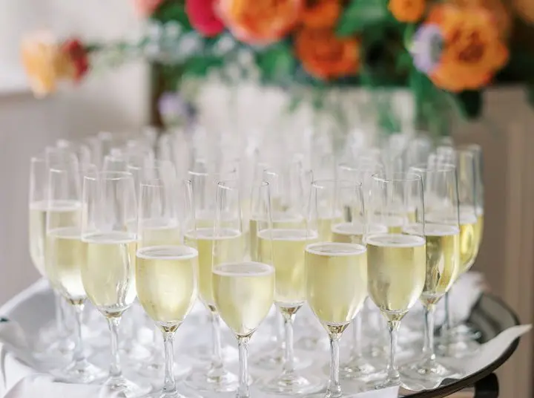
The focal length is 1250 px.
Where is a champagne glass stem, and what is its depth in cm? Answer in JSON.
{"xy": [169, 364], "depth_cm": 109.0}
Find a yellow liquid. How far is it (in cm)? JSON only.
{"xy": [336, 281], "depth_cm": 107.2}
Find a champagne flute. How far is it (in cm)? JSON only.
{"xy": [288, 267], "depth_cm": 113.6}
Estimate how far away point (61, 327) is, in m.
1.29
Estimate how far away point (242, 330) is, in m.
1.08
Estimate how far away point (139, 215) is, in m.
1.12
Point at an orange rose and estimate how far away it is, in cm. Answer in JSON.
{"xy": [467, 47], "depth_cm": 149.1}
